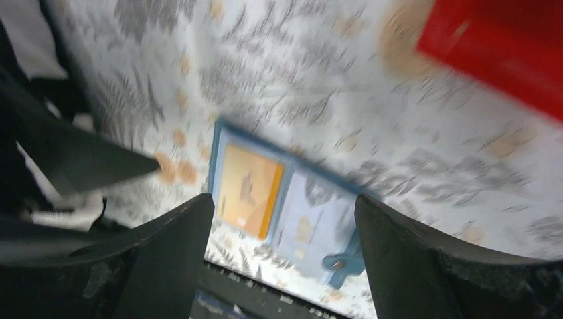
what's the gap in depth from point (407, 18) to point (227, 194)
Report lengths in centimeters.
10.3 cm

depth from camera for point (249, 98)
Report lengths in centimeters.
23.9 cm

Estimate how far point (227, 194) lies from point (161, 42) in the physical scene. Report lengths in centimeters.
15.6 cm

